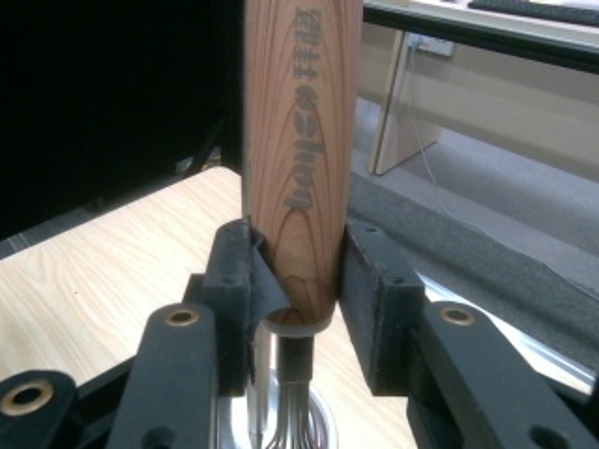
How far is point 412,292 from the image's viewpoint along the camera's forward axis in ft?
0.250

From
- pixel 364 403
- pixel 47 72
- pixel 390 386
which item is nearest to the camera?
pixel 390 386

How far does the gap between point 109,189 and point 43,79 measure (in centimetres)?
37.6

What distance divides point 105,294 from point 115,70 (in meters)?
0.782

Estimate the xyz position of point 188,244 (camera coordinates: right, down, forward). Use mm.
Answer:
(-161, 28, 573)

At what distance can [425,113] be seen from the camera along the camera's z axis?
1.985 meters

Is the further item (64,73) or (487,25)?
(487,25)

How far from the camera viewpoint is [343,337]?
1.562 feet

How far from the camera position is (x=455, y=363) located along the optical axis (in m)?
0.061

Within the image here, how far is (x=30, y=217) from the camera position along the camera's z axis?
1.023 meters

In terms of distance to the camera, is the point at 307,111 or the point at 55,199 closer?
the point at 307,111

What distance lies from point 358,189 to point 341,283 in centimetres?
212.5

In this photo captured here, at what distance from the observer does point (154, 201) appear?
64.4 centimetres

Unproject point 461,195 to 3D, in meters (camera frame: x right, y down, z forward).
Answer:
(0.845, -0.153, 2.235)

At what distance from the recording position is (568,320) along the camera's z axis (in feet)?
5.351

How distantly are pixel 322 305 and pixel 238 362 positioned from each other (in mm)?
32

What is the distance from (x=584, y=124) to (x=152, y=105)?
1.540 metres

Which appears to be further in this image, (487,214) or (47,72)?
(487,214)

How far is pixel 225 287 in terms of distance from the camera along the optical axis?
0.241 ft

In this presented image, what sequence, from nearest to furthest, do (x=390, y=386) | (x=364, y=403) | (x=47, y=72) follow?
(x=390, y=386) < (x=364, y=403) < (x=47, y=72)

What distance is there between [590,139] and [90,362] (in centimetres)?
181.7

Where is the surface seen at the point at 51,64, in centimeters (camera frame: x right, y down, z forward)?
(-57.7, -37.3, 88.8)

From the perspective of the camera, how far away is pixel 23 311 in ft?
1.488
